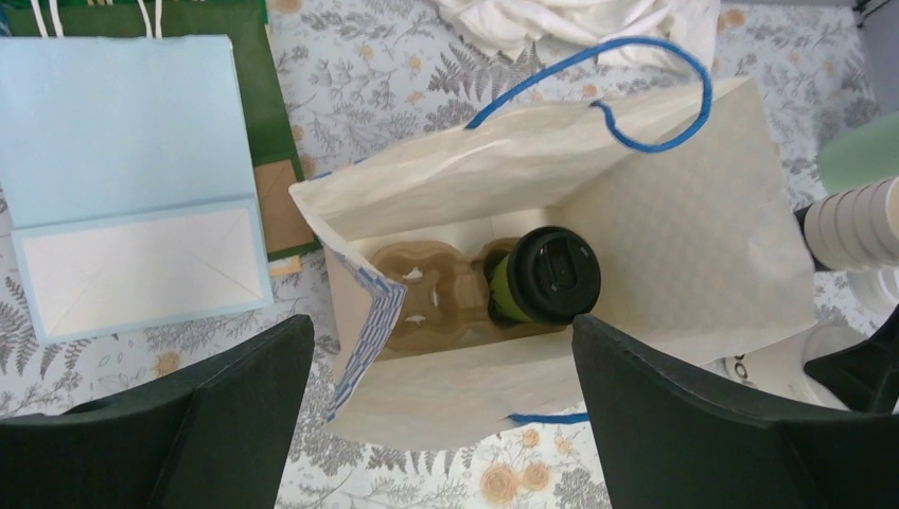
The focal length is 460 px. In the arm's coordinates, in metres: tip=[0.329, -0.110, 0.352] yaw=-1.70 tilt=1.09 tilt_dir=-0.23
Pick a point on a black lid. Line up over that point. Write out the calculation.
Black lid: pixel (553, 265)
Spot straight below the gripper: (386, 341)
Gap right in the picture ≈ 0.135 m
Gap up in the picture ≈ 0.064 m
Picture right, in the arm's axes = (cos(yaw), sin(yaw)) = (cos(-1.70), sin(-1.70)) = (-0.129, -0.992)
Picture up, in the arm's axes = (-sin(yaw), cos(yaw)) = (0.992, -0.129)
Move = gap right × picture right + gap up × picture up = 0.135 × (-0.129, -0.992) + 0.064 × (0.992, -0.129) = (0.046, -0.142) m
New position = tip + move = (0.329, -0.110) + (0.046, -0.142) = (0.375, -0.252) m
Length of the move = √(0.046² + (-0.142)²) = 0.149 m
Lined up already (within 0.02 m)? 0.149 ≥ 0.02, so no
